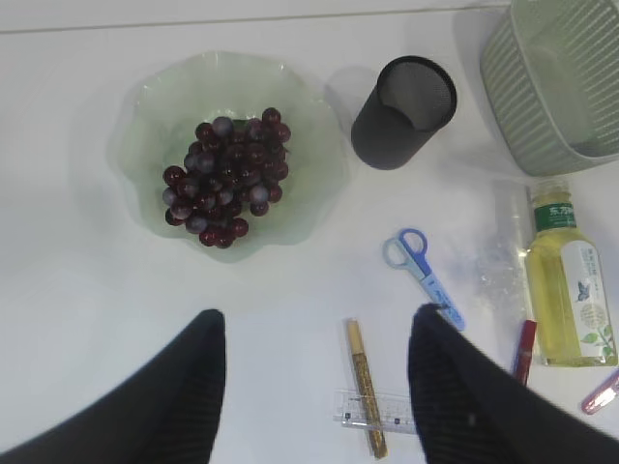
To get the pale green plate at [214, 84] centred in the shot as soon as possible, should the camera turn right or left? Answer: left
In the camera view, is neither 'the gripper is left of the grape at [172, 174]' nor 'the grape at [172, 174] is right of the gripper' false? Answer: no
